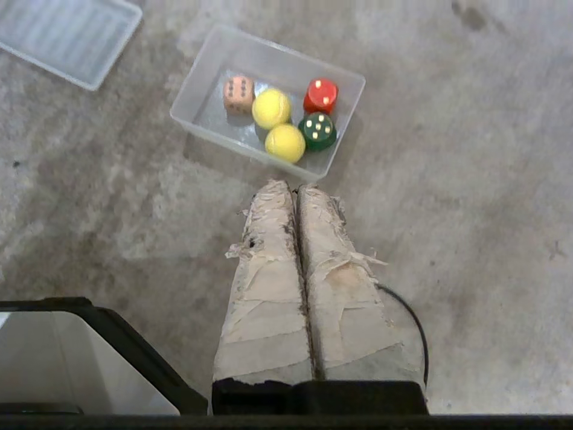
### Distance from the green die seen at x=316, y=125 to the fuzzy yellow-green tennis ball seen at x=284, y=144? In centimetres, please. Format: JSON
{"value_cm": 5.9}

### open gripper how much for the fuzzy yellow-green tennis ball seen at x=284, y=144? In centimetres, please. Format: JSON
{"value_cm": 6.3}

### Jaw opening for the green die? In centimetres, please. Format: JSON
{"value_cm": 5.0}

